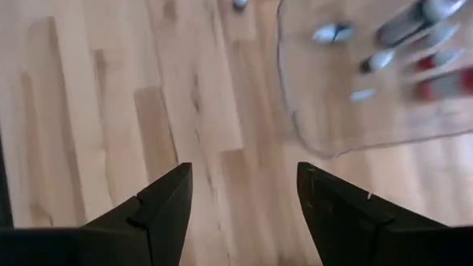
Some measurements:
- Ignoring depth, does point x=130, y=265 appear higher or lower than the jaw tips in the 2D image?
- lower
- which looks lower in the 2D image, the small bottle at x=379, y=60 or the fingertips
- the fingertips
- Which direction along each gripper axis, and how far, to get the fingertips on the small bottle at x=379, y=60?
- right by 0.179 metres, then up by 0.023 metres, then forward by 0.230 metres
